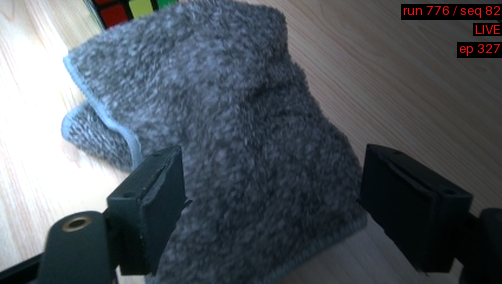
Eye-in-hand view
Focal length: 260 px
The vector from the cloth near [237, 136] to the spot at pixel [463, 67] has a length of twenty-one centimetres.
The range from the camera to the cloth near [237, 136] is thirteen centimetres.
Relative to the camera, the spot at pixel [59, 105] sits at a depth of seventeen centimetres.
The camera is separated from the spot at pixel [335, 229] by thirteen centimetres.
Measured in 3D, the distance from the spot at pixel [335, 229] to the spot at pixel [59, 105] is eighteen centimetres.
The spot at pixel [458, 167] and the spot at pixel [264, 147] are fourteen centimetres apart.
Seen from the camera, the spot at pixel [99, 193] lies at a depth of fourteen centimetres.
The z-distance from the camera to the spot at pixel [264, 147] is fourteen centimetres.
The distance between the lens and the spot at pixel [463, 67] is twenty-two centimetres.
